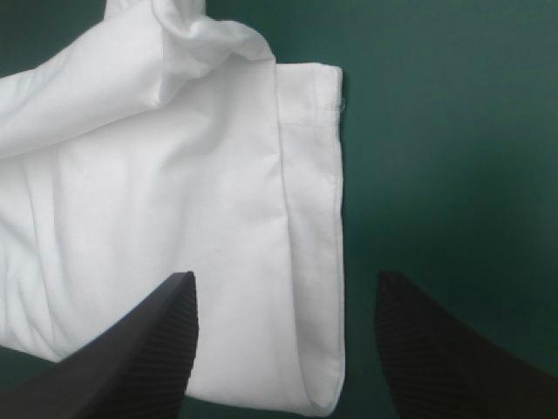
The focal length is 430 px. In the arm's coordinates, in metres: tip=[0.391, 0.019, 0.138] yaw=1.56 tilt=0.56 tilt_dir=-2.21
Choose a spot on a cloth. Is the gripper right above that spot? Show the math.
Cloth: pixel (163, 150)
Going straight down, the gripper lands at: (345, 264)
Error right in the picture ≈ -0.085 m
Error up in the picture ≈ 0.046 m
Picture right, in the arm's axes = (cos(yaw), sin(yaw)) = (cos(1.56), sin(1.56)) = (0.011, 1.000)
Picture up, in the arm's axes = (-sin(yaw), cos(yaw)) = (-1.000, 0.011)
Move = error right × picture right + error up × picture up = -0.085 × (0.011, 1.000) + 0.046 × (-1.000, 0.011) = (-0.047, -0.084) m
Goal = tip + move = (0.391, 0.019) + (-0.047, -0.084) = (0.344, -0.065) m
Distance to move = √((-0.047)² + (-0.084)²) = 0.096 m
Lined up (within 0.02 m)? 0.096 ≥ 0.02, so no
